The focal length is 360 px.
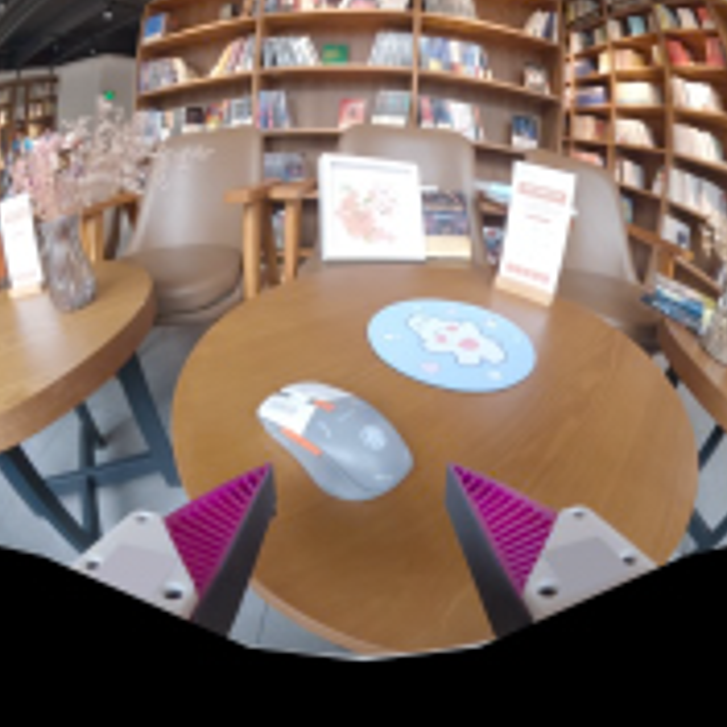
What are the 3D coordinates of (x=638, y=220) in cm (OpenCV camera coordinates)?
(231.4, -113.1, 218.0)

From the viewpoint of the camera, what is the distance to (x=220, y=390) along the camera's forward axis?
320 millimetres

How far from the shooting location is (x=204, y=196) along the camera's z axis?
3.365 feet

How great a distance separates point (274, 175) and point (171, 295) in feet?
4.465

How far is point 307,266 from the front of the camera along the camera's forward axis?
87.7 centimetres

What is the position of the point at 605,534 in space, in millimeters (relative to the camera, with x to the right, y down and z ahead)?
(73, 54, 81)

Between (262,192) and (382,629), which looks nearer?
(382,629)

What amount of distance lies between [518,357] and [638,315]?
2.252 feet

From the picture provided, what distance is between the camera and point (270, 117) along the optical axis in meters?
1.618

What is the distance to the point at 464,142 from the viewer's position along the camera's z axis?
991 mm

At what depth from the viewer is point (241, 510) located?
118 millimetres

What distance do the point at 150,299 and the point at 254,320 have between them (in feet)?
0.703

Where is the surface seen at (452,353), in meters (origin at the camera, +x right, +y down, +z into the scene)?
(0.097, -0.010, 0.389)

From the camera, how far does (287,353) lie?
378 millimetres

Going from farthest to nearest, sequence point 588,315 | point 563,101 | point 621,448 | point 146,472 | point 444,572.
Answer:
point 563,101
point 146,472
point 588,315
point 621,448
point 444,572

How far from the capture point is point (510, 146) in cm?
168.2

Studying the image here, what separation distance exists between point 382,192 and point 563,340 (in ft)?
2.222

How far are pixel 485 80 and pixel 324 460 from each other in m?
2.039

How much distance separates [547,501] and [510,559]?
18.0 cm

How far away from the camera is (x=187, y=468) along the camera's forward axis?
24.3 cm

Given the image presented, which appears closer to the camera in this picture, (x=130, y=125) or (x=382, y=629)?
(x=382, y=629)

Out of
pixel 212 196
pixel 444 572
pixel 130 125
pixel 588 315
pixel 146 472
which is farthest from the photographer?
pixel 212 196

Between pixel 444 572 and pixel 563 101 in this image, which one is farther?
pixel 563 101
